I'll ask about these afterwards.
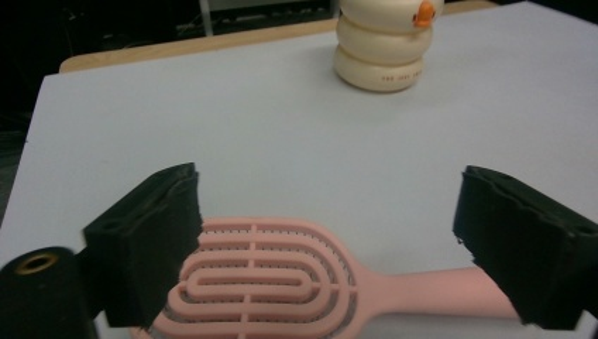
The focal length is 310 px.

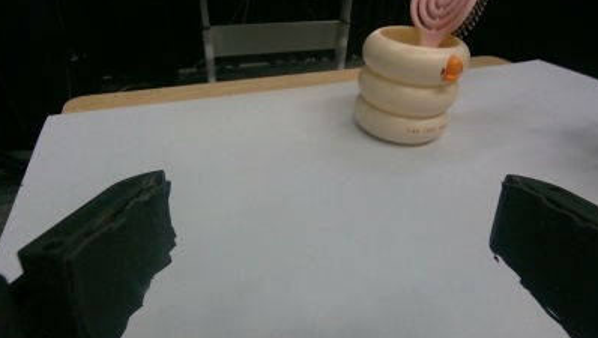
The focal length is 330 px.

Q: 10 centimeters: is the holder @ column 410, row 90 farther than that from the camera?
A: Yes
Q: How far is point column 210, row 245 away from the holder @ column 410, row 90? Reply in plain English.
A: In the real scene, point column 210, row 245 and the holder @ column 410, row 90 are separated by 22.4 centimeters, point to point.
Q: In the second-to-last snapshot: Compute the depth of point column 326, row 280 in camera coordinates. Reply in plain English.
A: Point column 326, row 280 has a depth from the camera of 15.7 centimeters.
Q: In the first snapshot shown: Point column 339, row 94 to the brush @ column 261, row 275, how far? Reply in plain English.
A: The direct distance between point column 339, row 94 and the brush @ column 261, row 275 works out to 23.6 centimeters.
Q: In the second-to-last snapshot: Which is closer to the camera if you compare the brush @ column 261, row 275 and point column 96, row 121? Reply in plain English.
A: The nearer to the camera, of the brush @ column 261, row 275 and point column 96, row 121, is the brush @ column 261, row 275.
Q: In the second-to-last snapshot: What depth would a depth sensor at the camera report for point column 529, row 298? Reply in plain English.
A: From the lens, point column 529, row 298 is about 7.0 centimeters away.
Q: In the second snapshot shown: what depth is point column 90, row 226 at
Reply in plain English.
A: The depth of point column 90, row 226 is 6.0 centimeters.
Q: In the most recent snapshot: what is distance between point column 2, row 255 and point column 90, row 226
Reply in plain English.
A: Measured in 3D, the distance from point column 2, row 255 to point column 90, row 226 is 21.6 centimeters.
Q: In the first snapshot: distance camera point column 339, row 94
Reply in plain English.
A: Looking through the camera, point column 339, row 94 is about 33.7 centimeters away.
